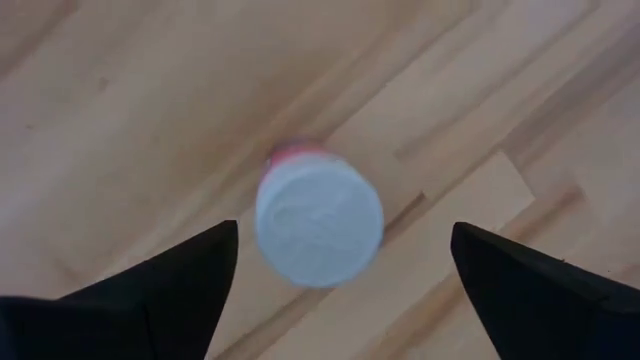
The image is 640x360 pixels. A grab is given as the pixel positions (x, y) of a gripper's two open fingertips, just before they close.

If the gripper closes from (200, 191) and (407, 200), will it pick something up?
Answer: Yes

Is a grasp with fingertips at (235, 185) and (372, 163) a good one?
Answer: Yes

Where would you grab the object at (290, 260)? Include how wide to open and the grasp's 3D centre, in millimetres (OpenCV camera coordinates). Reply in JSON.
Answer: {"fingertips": [[235, 231], [383, 170]], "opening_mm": 60, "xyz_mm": [-5, 6, 122]}

